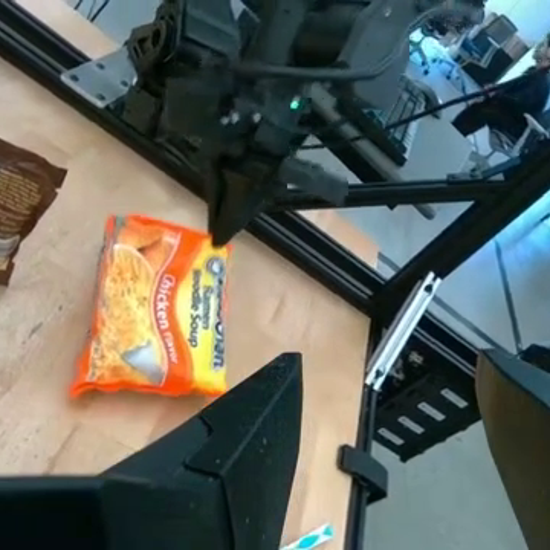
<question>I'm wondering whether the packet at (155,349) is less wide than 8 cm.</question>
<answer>no</answer>
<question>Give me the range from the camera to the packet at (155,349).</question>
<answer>0.363 m</answer>
